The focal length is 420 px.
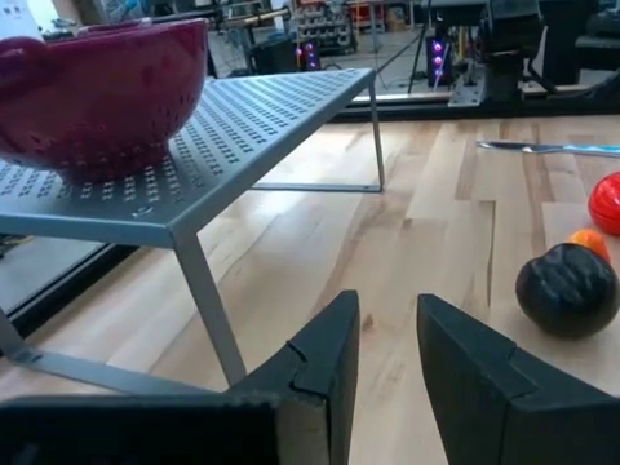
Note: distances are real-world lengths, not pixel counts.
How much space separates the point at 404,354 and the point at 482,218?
186mm

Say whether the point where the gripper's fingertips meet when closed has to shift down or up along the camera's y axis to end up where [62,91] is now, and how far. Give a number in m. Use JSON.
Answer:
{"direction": "up", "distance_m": 0.081}

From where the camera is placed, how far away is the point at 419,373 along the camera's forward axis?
25.1 cm

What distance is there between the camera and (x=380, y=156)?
463 mm

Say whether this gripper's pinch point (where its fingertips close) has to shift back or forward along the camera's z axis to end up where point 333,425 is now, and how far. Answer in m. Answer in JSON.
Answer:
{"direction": "back", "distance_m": 0.045}

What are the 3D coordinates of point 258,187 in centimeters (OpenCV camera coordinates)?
(-6.4, -5.8, 55.3)

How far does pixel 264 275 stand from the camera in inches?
14.79

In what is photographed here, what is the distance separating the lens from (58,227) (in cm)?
21.3

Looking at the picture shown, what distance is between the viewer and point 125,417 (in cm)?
3.6

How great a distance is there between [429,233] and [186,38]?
0.862 ft

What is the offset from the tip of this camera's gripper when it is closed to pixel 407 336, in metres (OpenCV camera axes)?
(0.046, 0.051, 0.172)

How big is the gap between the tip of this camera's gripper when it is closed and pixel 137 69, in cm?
16.8

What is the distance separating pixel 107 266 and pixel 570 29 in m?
0.88

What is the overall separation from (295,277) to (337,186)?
7.05 inches

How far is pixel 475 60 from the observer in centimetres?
61.7

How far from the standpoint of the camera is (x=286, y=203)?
1.644 ft

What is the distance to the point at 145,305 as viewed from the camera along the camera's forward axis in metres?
0.37

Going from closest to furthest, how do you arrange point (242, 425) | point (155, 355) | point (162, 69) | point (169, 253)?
1. point (242, 425)
2. point (162, 69)
3. point (155, 355)
4. point (169, 253)

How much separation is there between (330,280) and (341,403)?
282mm

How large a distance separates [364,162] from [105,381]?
1.304 feet

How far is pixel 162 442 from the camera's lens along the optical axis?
0.04 m

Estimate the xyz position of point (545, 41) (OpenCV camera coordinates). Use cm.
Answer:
(47.0, -38.0, 78.9)

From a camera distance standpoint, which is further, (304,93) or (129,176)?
(304,93)

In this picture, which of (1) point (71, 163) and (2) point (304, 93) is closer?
(1) point (71, 163)

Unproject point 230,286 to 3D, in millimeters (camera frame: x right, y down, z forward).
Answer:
(-68, 47, 371)

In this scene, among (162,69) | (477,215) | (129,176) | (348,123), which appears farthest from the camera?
(348,123)

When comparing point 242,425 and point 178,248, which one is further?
point 178,248
